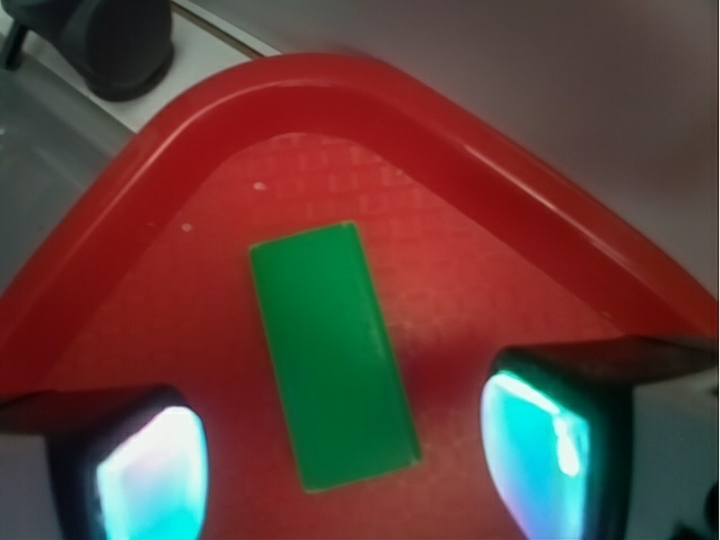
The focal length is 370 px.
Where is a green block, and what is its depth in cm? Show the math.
Position in the image: (329, 352)
Edges: (303, 233), (364, 478)
Span in the image = sqrt((364 - 303)^2 + (478 - 233)^2) = 252 px
True span: about 5.9 cm
Depth = focal length * true span / span in the image = 370 * 5.9 / 252 = 8.7 cm
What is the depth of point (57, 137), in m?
0.120
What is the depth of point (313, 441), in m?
0.084
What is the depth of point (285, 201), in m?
0.110
